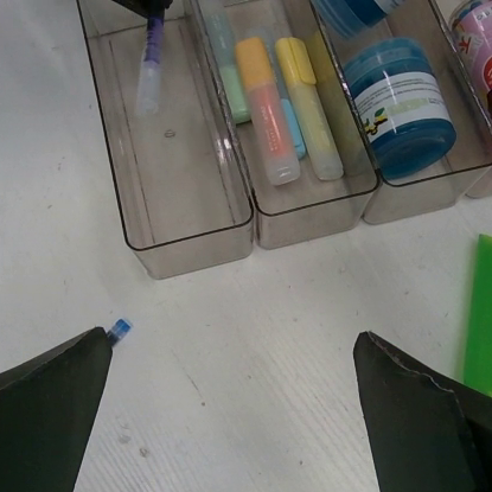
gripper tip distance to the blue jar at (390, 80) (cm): 23.0
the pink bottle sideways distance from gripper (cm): right: 17.6
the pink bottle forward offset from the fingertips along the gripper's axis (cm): 27.7
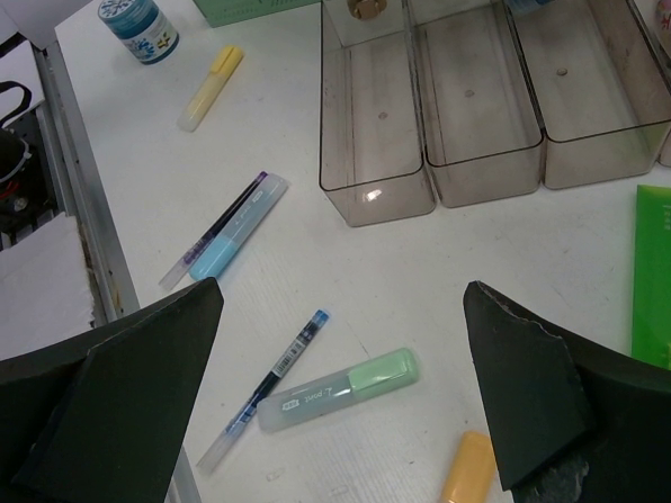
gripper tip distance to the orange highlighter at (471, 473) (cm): 17.1
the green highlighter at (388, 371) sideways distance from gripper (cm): right: 2.5
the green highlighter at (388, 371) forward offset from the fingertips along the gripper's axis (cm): 3.8
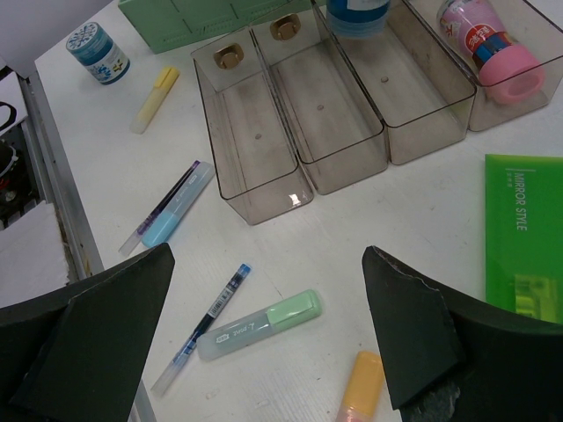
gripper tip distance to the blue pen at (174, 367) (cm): 23.0
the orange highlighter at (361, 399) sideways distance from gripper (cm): right: 6.4
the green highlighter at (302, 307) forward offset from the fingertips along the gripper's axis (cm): 4.4
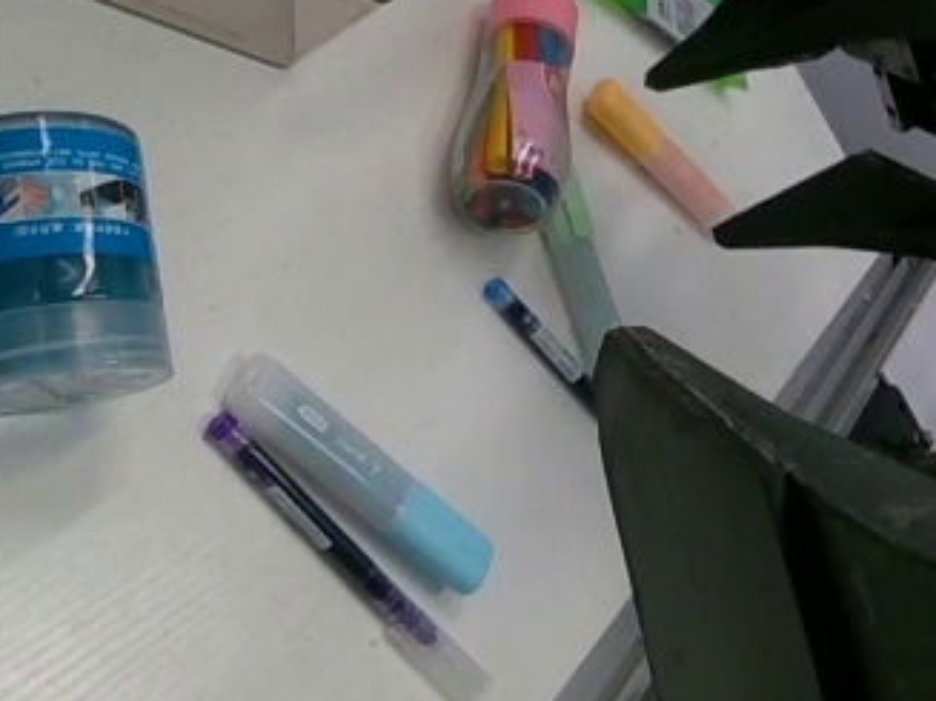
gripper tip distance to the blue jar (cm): 15.3
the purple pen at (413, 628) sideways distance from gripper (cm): right: 3.6
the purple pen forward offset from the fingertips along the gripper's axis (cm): 5.7
